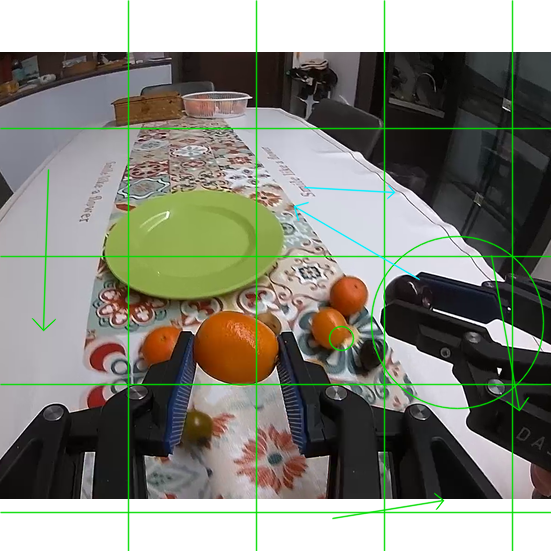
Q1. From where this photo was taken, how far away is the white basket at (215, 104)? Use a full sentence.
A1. The white basket at (215, 104) appears at a camera distance of 88.2 cm.

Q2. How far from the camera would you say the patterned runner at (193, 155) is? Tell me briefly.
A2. The patterned runner at (193, 155) sits 59.2 cm from the camera.

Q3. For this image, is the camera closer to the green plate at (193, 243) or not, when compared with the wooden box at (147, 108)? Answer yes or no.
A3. Yes.

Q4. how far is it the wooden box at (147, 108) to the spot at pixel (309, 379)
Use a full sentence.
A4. The spot at pixel (309, 379) lies at a distance from the wooden box at (147, 108) of about 108.0 cm.

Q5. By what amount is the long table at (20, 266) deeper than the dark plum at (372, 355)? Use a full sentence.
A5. Taking the dark plum at (372, 355) as the reference, the long table at (20, 266) is farther away by 4.6 cm.

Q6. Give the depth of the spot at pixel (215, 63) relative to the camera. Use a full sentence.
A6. The range from the camera to the spot at pixel (215, 63) is 185.3 cm.

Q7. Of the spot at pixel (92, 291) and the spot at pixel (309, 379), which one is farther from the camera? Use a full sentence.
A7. As for the spot at pixel (309, 379) and the spot at pixel (92, 291), the farther away is the spot at pixel (92, 291).

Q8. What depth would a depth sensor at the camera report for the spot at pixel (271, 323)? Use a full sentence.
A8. Relative to the camera, the spot at pixel (271, 323) sits at a depth of 24.7 cm.

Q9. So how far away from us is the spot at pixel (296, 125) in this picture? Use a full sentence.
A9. From where the picture was taken, the spot at pixel (296, 125) is about 89.5 cm away.

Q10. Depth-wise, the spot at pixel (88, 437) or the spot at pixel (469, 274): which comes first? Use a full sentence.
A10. Depth-wise, of the spot at pixel (88, 437) and the spot at pixel (469, 274), the nearer is the spot at pixel (88, 437).

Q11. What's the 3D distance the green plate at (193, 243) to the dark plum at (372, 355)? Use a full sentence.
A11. The distance separating the green plate at (193, 243) and the dark plum at (372, 355) is roughly 24.4 cm.

